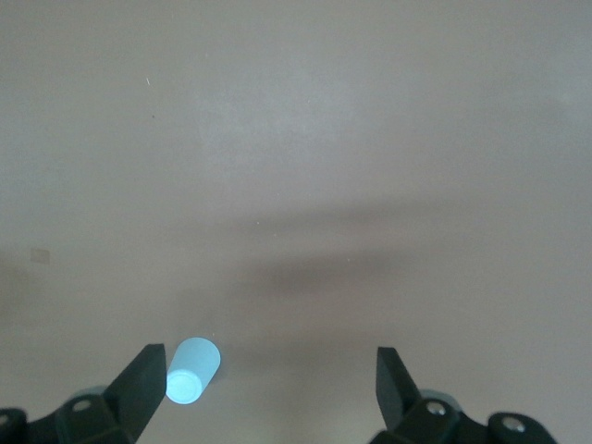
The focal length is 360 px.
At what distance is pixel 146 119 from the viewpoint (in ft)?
1.747

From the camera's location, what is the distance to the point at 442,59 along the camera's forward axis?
520 mm

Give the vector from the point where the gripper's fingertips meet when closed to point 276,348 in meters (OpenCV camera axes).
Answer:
(-0.026, 0.150, 0.435)

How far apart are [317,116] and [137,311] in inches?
16.80

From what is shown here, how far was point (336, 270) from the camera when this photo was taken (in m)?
0.575

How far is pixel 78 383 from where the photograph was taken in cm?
60.9

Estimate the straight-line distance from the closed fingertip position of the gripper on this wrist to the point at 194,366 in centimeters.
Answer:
40.3

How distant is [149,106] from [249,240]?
0.249 metres

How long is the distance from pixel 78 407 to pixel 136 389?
1.9 cm

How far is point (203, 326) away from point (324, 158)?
0.337m

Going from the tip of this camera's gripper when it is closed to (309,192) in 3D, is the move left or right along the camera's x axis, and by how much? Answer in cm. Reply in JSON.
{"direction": "right", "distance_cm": 2.8}

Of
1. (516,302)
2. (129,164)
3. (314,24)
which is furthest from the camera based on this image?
(516,302)

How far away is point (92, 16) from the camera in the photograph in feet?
1.664

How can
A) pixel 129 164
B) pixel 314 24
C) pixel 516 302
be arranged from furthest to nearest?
pixel 516 302
pixel 129 164
pixel 314 24

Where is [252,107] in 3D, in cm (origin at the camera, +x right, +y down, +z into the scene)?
(-6.7, -17.2, 53.1)

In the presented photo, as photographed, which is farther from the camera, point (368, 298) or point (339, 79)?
point (368, 298)

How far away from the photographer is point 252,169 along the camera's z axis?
0.547 meters

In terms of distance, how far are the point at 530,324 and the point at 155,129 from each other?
68.1 centimetres

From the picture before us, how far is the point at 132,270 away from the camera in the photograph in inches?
22.60

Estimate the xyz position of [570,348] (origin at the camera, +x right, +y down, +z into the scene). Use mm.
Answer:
(463, 212, 603)

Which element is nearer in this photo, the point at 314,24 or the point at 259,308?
the point at 314,24

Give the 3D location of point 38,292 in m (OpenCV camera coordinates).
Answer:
(-0.425, 0.113, 0.580)

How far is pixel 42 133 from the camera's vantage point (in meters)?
0.535

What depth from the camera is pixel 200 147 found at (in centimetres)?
54.0

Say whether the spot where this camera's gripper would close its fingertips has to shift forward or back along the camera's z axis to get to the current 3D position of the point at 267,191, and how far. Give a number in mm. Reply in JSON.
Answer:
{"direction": "forward", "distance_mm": 388}

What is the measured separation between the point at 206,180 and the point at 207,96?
124 mm

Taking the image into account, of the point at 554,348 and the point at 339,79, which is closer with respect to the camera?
the point at 339,79
